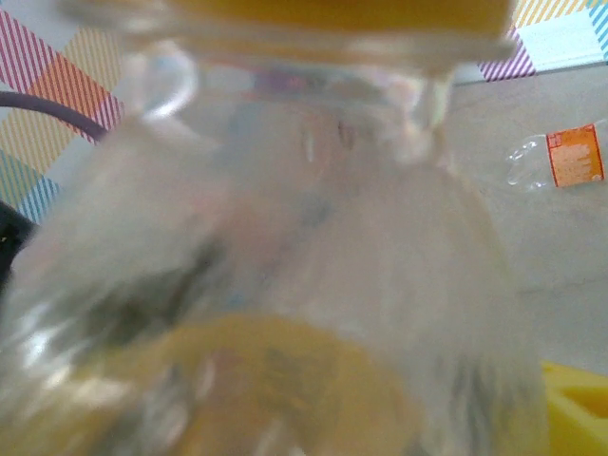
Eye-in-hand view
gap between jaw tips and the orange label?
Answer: Approximately 0.406 m.
